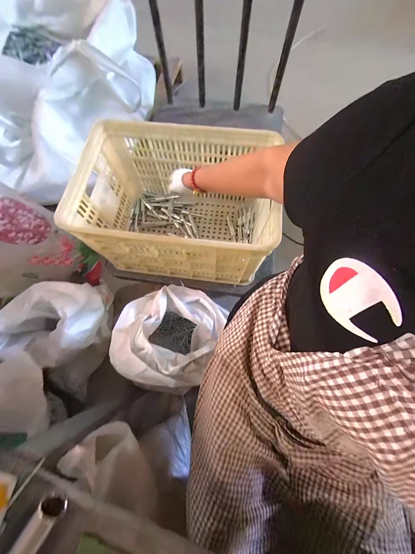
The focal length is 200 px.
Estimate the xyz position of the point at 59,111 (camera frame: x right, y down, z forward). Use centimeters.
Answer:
(-58.4, -65.4, 77.9)

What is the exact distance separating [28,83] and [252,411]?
1.234 m

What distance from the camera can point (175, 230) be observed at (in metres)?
0.754

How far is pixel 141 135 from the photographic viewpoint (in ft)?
1.865

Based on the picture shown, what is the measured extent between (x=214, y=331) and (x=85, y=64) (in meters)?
1.115

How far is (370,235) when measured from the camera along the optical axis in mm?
221

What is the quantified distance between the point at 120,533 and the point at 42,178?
923 mm

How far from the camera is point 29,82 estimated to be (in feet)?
2.314

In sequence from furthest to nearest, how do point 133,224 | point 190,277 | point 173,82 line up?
point 173,82, point 133,224, point 190,277

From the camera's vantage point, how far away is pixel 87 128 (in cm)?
86.2

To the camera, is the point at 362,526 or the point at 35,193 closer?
the point at 362,526

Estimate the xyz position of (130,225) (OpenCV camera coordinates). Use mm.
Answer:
(-297, -198, 756)

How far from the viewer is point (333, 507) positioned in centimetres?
34.0

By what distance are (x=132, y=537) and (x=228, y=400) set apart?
19.7 cm

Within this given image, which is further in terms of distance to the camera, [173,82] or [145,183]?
[173,82]

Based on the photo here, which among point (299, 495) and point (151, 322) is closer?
point (299, 495)

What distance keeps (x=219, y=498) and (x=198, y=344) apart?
15.29 inches

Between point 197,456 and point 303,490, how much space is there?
0.655 ft

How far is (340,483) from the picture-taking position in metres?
0.350

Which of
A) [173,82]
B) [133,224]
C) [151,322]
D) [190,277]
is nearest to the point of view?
[151,322]

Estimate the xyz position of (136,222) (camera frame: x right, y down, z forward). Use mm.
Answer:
(-278, -212, 766)

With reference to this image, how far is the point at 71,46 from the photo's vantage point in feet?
2.326

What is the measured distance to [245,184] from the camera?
1.247 feet
